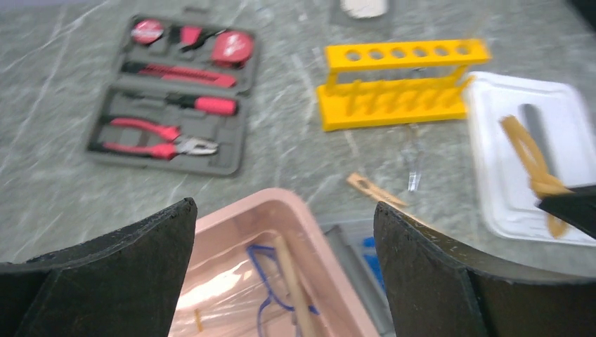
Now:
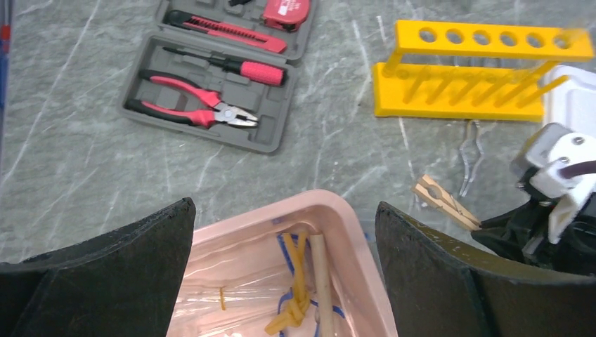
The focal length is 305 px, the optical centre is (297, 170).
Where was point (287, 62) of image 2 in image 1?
[237, 94]
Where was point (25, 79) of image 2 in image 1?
out of view
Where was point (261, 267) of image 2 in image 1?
[234, 283]
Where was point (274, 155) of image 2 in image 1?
[235, 177]
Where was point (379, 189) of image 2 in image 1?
[337, 195]
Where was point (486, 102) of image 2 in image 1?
[417, 107]
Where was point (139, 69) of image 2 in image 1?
[100, 115]
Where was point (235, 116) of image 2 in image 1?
[195, 146]
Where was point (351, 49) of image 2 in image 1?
[294, 78]
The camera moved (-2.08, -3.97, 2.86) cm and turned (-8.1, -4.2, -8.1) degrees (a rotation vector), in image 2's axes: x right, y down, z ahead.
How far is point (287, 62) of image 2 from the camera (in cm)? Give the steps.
Match in image 1: (237, 94)
Lens distortion: small
Corrected for the turn = (237, 94) rotated by (8.1, 4.2, 8.1) degrees = (272, 41)
Shift in y = 41 - 62 = -21 px
Pixels from centre = 41 - 170 = -129 px
Depth = (focal length · move down - pixels from centre · move ahead) / shift = (305 · (-3.97) - (-129) · 2.86) / (-21) = (-1210.85 - (-368.94)) / (-21) = -841.91 / (-21) = 40.1 cm
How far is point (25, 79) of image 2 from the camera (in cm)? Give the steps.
Match in image 1: out of view, so can't triangulate
Estimated depth ≈ 38.3 cm
